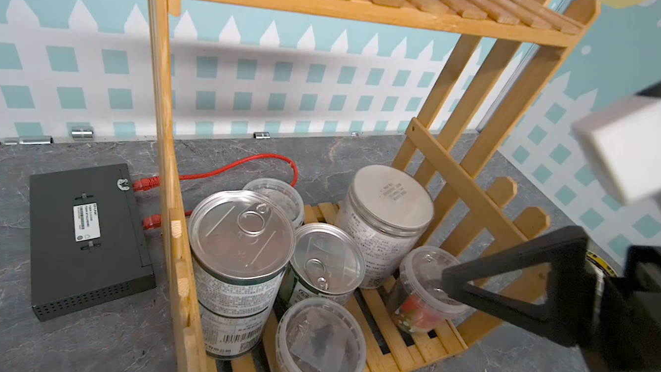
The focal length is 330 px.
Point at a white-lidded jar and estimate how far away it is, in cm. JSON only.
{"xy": [387, 211], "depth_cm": 30.6}
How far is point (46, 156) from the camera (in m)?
0.418
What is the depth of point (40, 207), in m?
0.338
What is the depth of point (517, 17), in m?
0.220
